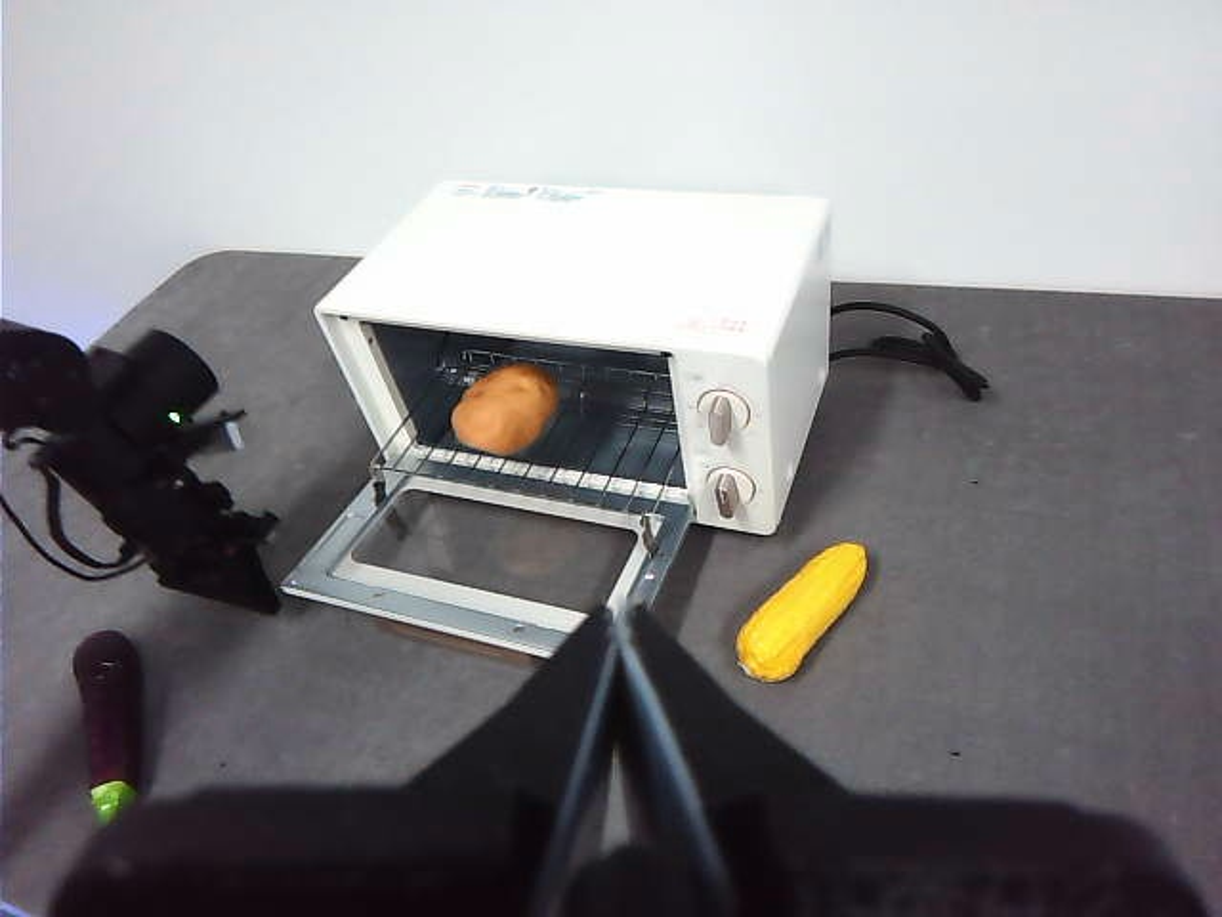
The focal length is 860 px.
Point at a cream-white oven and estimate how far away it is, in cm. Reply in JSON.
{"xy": [592, 239], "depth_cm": 68.0}
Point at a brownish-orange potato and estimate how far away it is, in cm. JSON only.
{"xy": [505, 407], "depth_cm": 66.5}
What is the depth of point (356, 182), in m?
1.047
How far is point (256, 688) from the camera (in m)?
0.664
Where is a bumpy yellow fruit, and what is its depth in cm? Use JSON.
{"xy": [802, 612], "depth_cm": 60.0}
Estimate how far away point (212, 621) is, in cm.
71.6
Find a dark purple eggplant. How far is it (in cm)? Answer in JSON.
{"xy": [105, 707], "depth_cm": 62.6}
